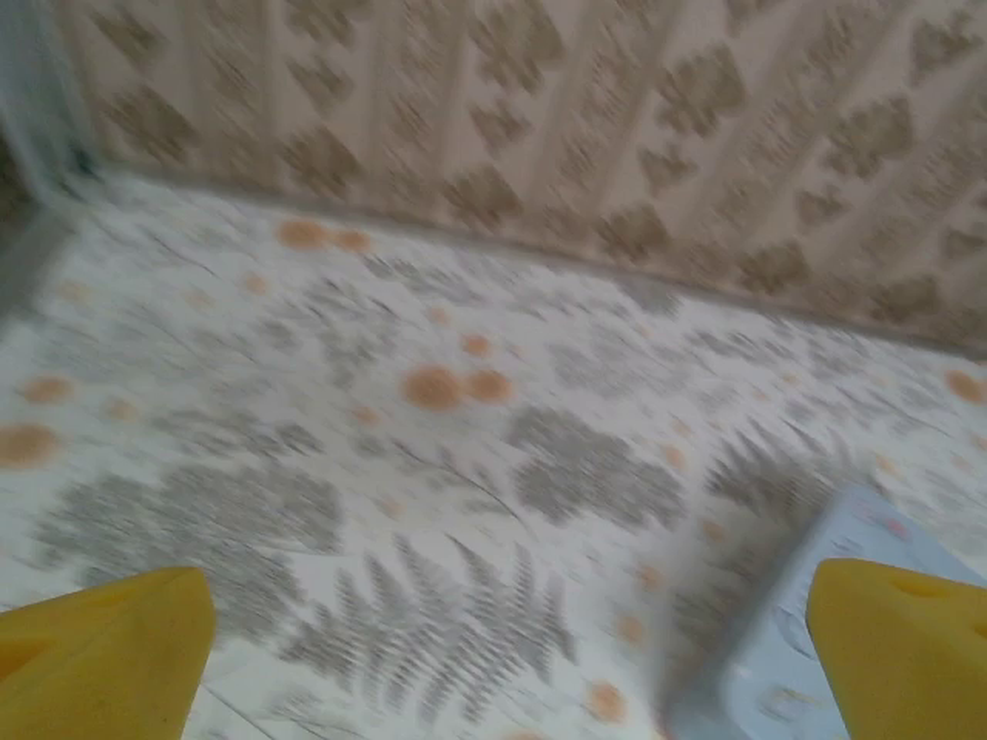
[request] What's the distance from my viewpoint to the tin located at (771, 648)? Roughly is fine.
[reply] Approximately 281 mm.
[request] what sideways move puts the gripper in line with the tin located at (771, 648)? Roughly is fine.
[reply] Probably 126 mm right.
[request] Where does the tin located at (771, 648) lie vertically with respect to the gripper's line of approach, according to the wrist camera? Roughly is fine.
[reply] Should be 168 mm down.
